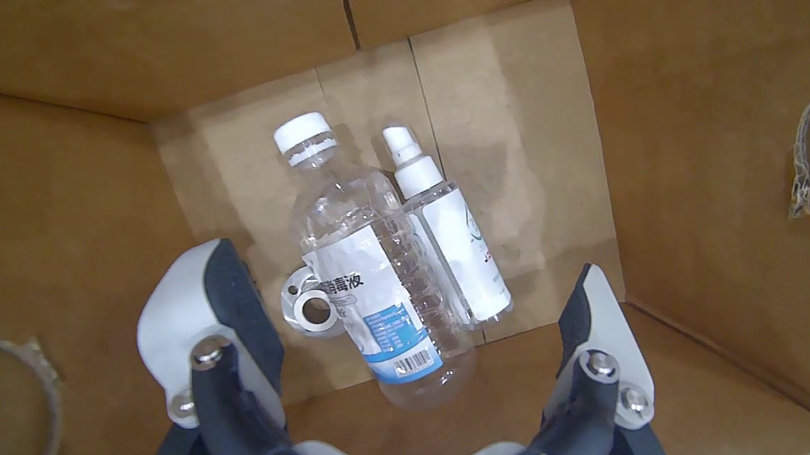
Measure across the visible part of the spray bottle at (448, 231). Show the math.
True size ≈ 13.6 cm
Endpoints: (393, 126), (495, 319)
Size in the image = √((495 − 393)² + (319 − 126)²) = 218 px
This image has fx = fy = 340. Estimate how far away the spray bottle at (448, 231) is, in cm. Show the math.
Distance = focal length × true size ÷ size in the image = 340 × 13.6 ÷ 218 = 21.2 cm
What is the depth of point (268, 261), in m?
0.243
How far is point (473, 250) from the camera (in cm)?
20.9
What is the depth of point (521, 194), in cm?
24.2
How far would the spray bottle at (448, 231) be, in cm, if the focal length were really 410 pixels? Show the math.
Distance = focal length × true size ÷ size in the image = 410 × 13.6 ÷ 218 = 25.6 cm
